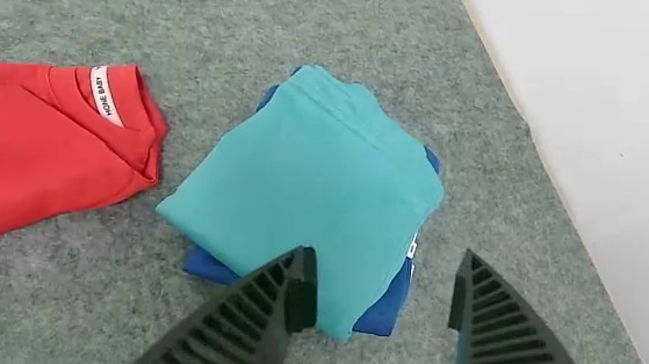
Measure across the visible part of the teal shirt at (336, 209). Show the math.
Physical size: about 13.9 cm
Endpoints: (234, 128), (400, 260)
Apparent size = sqrt((400 - 234)^2 + (260 - 128)^2) = 212 px
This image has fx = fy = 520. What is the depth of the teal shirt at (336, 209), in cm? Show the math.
Depth = focal length * physical size / apparent size = 520 * 13.9 / 212 = 34.1 cm
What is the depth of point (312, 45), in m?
0.479
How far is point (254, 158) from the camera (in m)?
0.336
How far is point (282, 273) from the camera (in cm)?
12.2
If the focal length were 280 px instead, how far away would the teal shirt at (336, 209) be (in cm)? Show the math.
Depth = focal length * physical size / apparent size = 280 * 13.9 / 212 = 18.4 cm
